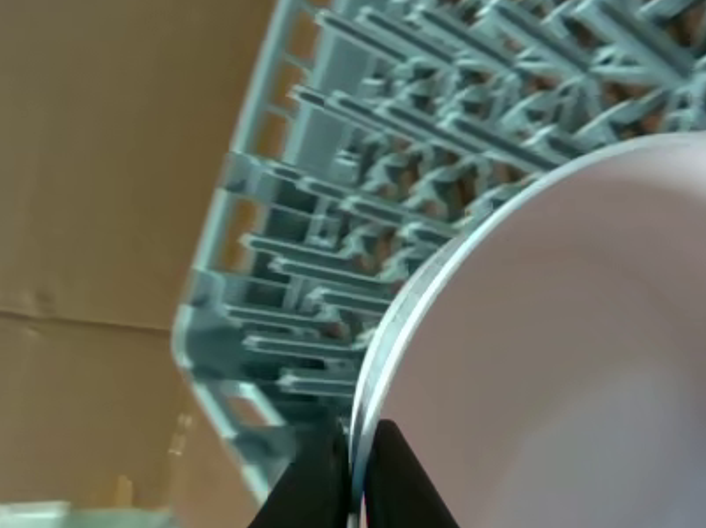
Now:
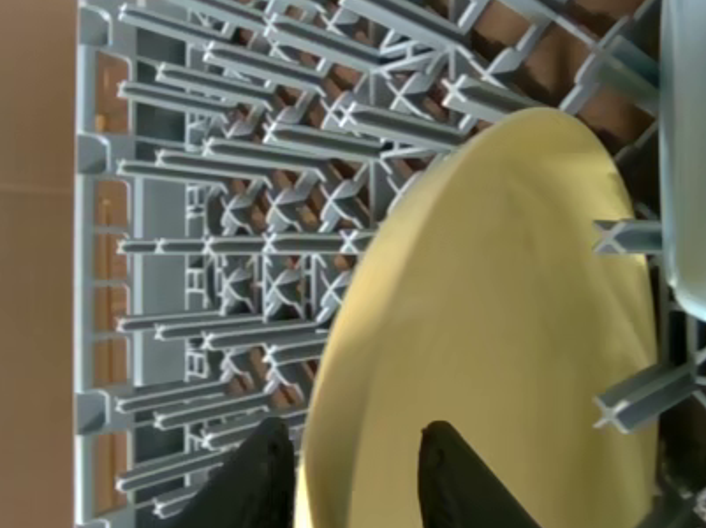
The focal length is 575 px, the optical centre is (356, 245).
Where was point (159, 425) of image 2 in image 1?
[293, 215]
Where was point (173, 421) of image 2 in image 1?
[308, 209]
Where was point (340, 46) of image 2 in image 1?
out of view
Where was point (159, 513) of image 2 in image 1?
[267, 289]
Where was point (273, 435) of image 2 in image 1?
on the gripper
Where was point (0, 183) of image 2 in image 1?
out of view
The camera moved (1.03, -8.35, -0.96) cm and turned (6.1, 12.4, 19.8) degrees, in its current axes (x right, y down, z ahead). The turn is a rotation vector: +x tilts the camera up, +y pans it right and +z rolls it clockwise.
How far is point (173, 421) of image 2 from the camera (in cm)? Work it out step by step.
In image 1: (308, 209)
Lens distortion: small
Without the rotation = (308, 209) rotated by (-6.1, -12.4, -19.8) degrees = (181, 310)
Parallax in y = 310 - 421 = -111 px
Pixels from centre = 310 - 245 = 65 px
Depth = (focal length × move down - pixels from centre × move ahead) / parallax = (575 × (-8.35) - 65 × (-0.96)) / (-111) = (-4801.25 - (-62.4)) / (-111) = -4738.85 / (-111) = 42.7 cm
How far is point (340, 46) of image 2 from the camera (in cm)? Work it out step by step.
In image 1: out of view, so can't triangulate
Depth ≈ 30.7 cm
